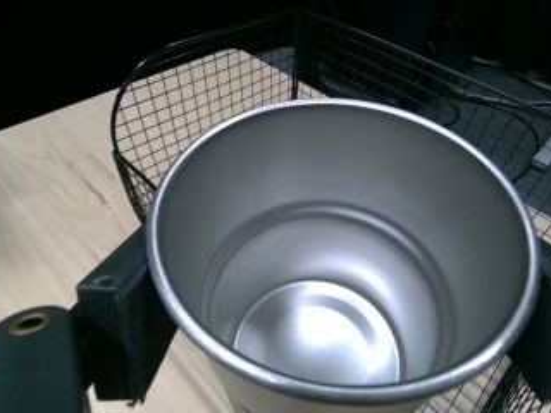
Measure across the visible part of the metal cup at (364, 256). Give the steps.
True size ≈ 6.5 cm
Opposite edges: (148, 256), (538, 256)
Apparent size = 538 − 148 = 390 px
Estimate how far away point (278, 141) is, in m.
0.089
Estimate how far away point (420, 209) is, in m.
0.093
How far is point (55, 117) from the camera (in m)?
0.490
